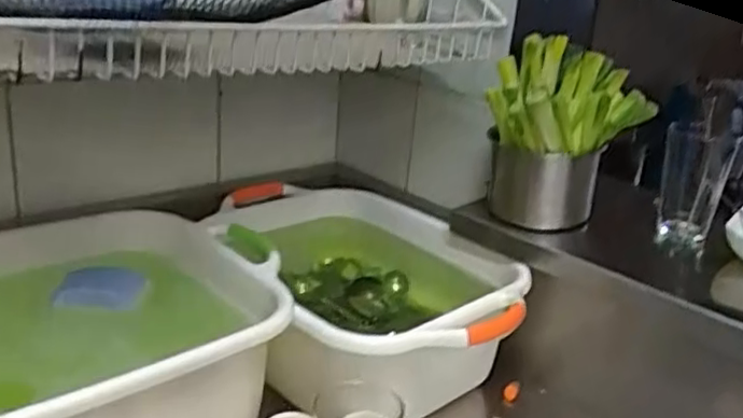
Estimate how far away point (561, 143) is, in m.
0.888
